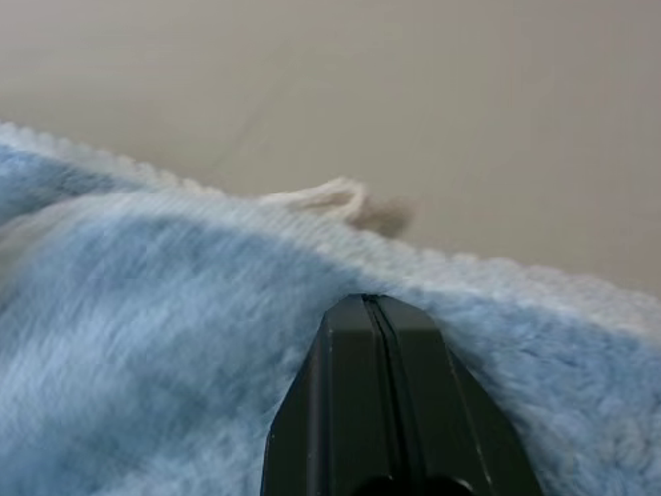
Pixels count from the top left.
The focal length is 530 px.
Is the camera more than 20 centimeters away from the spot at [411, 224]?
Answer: no
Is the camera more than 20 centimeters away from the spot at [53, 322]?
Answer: no
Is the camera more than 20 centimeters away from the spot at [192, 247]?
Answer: no
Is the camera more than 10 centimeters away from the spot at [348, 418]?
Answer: no
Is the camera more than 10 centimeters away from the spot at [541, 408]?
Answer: no
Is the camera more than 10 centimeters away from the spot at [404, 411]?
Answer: no
